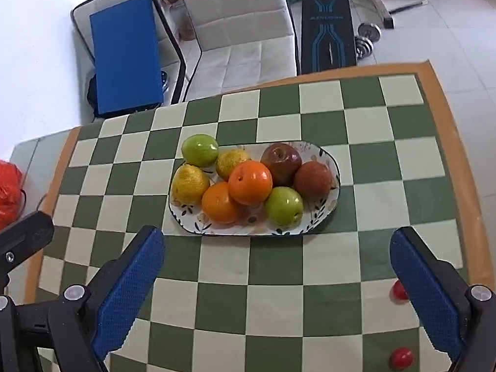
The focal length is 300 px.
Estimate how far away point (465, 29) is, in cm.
162.4
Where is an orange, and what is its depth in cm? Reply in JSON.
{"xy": [249, 179], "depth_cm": 39.5}
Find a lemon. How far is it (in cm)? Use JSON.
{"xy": [189, 181], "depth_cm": 44.0}
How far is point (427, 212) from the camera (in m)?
0.41
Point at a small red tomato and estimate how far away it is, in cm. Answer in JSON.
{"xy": [402, 358], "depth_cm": 29.1}
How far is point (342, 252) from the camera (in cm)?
40.3
